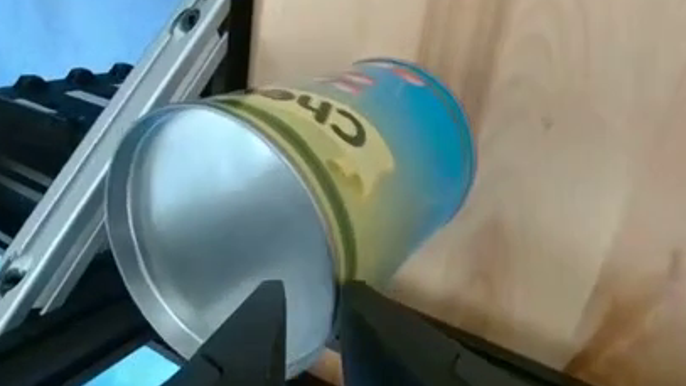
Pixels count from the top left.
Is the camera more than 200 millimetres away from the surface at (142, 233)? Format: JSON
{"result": false}
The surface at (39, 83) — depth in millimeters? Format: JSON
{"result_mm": 353}
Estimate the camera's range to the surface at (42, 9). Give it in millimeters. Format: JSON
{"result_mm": 1223}
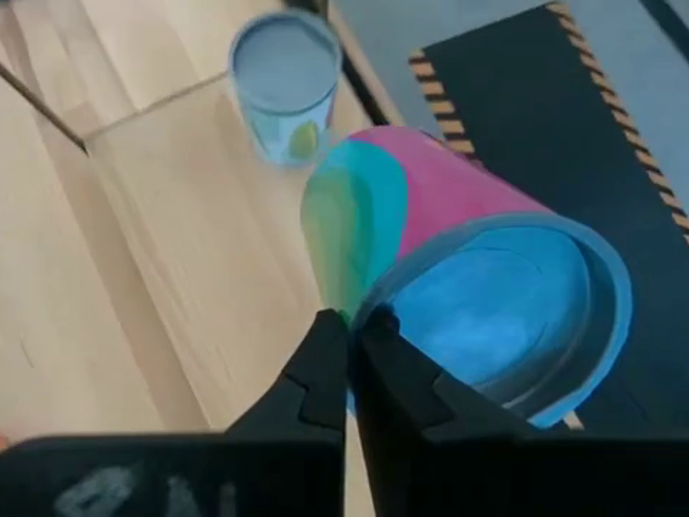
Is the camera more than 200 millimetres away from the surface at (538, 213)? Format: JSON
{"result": false}
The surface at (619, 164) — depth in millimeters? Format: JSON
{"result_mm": 1339}
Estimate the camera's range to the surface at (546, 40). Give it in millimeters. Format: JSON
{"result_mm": 1396}
